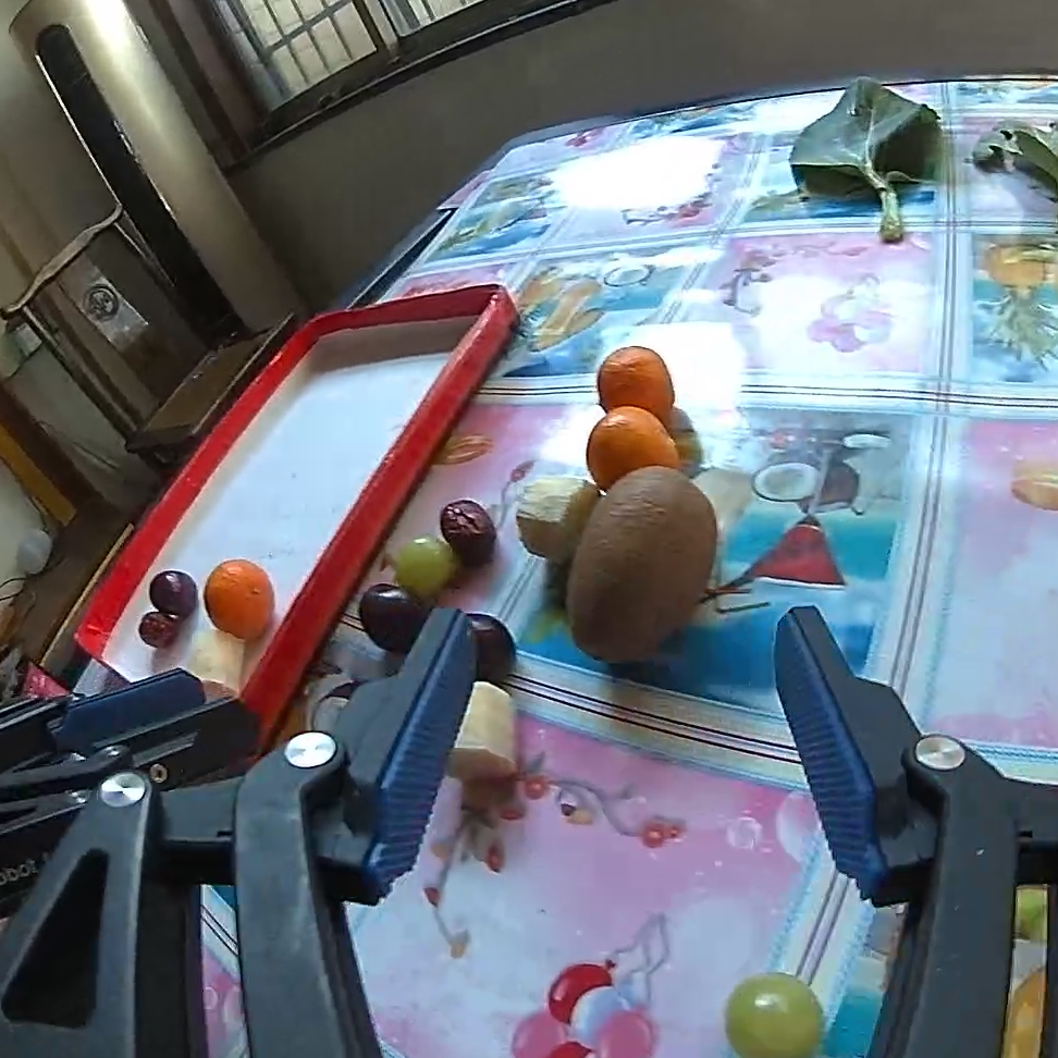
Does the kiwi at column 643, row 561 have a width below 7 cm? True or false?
true
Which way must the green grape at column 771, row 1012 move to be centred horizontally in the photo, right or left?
left
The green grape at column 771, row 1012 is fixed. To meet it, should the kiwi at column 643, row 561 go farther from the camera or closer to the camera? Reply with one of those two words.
closer
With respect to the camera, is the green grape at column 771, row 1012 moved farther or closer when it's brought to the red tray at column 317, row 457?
farther
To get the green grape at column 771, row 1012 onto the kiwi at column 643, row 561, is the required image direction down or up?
up
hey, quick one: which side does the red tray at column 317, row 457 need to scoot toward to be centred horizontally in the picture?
right
